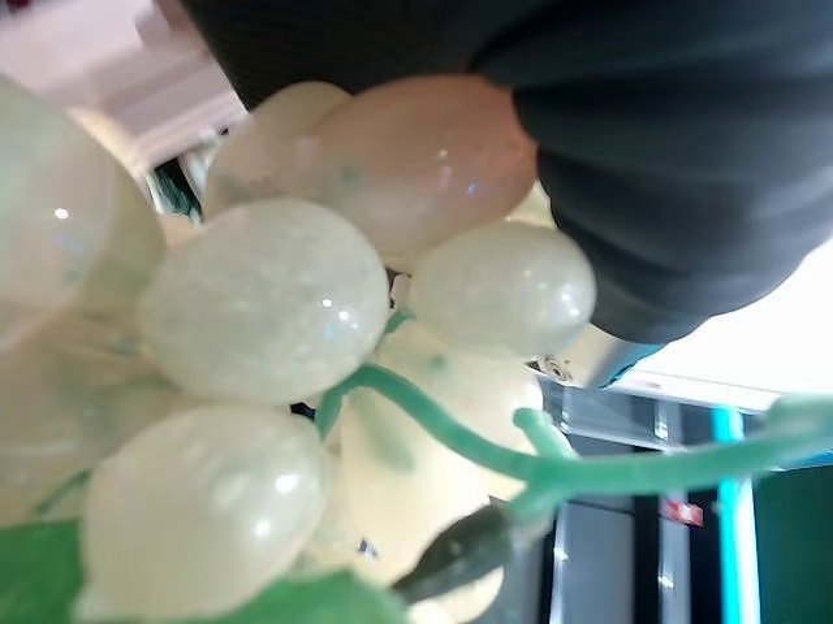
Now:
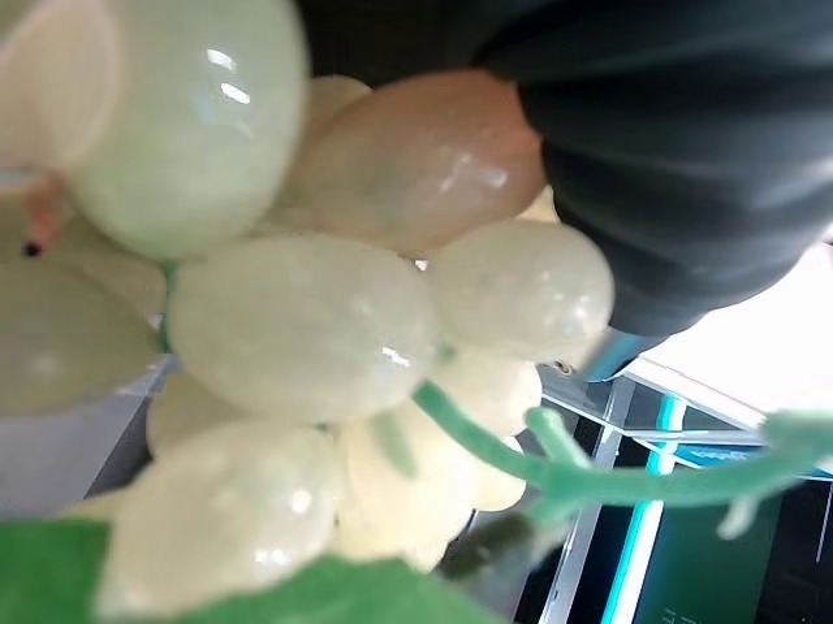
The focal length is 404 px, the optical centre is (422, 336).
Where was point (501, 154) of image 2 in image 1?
moved
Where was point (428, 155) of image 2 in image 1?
moved
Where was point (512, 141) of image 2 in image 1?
moved
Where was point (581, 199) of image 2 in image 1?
on the gripper
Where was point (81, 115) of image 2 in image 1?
out of view
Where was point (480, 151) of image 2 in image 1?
moved
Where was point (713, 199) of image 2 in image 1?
on the gripper
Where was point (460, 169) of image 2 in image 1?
moved
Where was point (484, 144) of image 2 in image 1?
moved
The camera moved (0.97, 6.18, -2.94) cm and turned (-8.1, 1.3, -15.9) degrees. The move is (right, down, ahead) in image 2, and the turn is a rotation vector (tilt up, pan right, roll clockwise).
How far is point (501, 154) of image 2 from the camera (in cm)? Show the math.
Match in image 1: it moved, so can't triangulate
Estimated depth ≈ 6.2 cm
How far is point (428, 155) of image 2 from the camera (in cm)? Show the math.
Match in image 1: it moved, so can't triangulate
Estimated depth ≈ 6.2 cm
